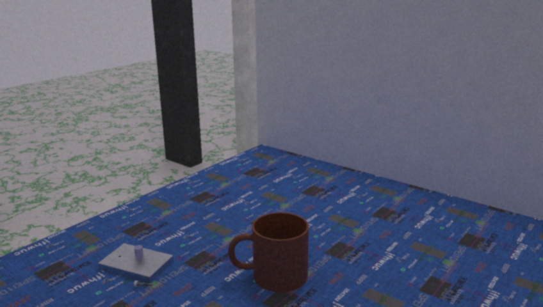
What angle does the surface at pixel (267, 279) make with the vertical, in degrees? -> About 0 degrees
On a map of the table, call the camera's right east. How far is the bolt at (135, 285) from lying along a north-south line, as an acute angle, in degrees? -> About 85 degrees
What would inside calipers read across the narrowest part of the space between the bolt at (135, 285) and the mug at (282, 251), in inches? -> About 4.6 in
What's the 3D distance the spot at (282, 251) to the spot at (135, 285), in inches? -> About 8.9 in
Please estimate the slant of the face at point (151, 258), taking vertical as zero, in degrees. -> About 90 degrees
